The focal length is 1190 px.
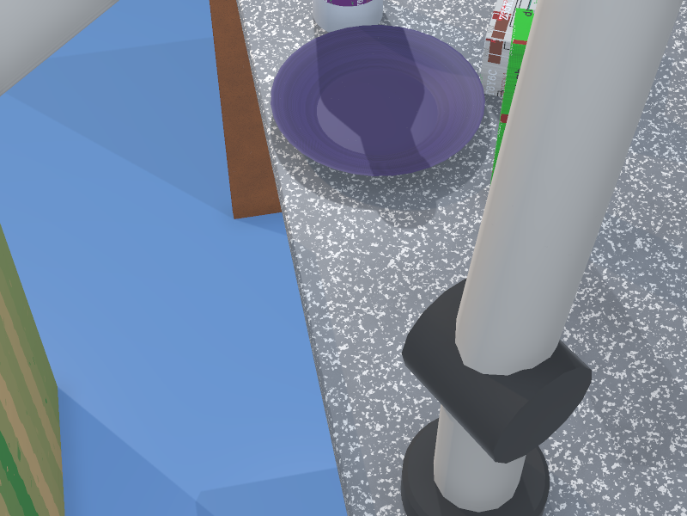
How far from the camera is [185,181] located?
2252mm

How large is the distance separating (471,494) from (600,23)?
16.90 inches

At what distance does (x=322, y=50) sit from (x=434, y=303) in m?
0.516

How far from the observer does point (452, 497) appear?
892mm

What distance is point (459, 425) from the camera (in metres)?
0.813

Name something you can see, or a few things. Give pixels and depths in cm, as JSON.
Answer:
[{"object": "plate", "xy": [377, 100], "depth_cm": 120.6}]

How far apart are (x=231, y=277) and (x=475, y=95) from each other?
100.2 cm

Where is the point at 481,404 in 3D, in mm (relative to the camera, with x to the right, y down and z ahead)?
(87, 93, 756)

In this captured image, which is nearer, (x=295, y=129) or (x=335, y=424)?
(x=335, y=424)

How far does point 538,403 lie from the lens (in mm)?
753

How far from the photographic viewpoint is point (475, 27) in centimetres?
128.1

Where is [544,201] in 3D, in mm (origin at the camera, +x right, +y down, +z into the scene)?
(108, -30, 638)

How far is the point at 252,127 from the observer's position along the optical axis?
6.629 ft

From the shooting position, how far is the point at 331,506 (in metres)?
1.841

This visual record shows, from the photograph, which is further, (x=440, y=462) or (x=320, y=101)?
(x=320, y=101)

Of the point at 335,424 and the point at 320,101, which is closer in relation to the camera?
the point at 335,424

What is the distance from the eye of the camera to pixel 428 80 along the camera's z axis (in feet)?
4.004

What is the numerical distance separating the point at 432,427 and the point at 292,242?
24.7 cm
